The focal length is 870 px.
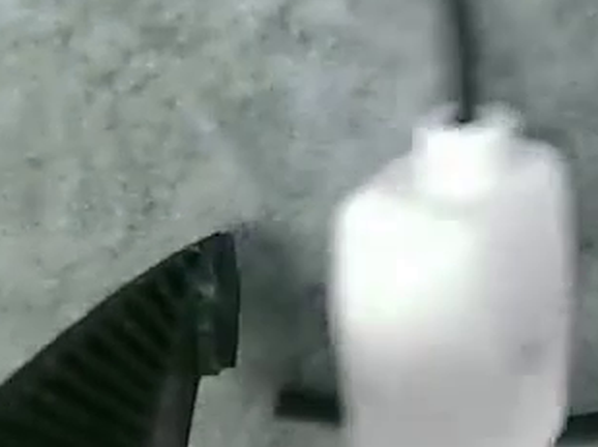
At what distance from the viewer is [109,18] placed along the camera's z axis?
113 millimetres

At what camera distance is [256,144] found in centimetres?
12.2

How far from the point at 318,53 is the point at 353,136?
1.3 cm

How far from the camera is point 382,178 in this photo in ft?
0.394

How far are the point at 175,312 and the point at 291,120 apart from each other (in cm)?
3.0

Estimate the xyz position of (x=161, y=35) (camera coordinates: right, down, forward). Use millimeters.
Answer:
(-18, -25, 114)

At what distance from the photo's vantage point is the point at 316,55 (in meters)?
0.116

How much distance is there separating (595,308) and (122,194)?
0.246ft

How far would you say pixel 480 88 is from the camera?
0.120m

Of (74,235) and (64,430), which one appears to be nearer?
(64,430)

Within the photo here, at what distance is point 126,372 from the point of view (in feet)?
0.349

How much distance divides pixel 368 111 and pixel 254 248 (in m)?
0.027

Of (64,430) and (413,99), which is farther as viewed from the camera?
(413,99)

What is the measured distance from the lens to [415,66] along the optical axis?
0.386ft

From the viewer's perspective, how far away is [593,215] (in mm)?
131

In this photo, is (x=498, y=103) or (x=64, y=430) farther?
(x=498, y=103)

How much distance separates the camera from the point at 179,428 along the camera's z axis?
110mm

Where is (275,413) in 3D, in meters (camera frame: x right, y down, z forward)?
(-0.004, 0.030, 0.145)

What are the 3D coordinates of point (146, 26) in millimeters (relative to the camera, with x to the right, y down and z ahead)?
(-20, -26, 113)

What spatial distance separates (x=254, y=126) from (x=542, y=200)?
0.133 ft

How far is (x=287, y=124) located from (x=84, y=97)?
0.092 feet
